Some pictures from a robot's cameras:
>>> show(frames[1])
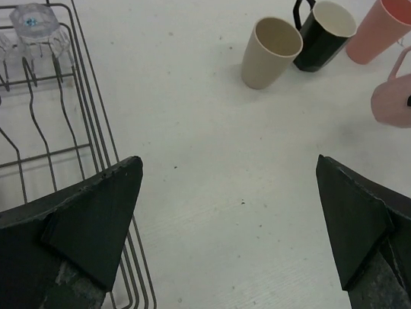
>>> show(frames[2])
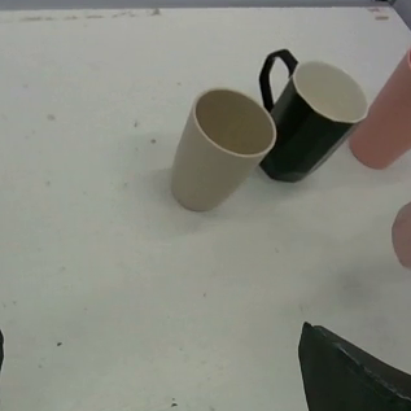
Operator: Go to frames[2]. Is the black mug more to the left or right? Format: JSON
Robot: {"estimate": "right"}
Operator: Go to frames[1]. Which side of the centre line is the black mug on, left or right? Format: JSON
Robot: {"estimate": "right"}
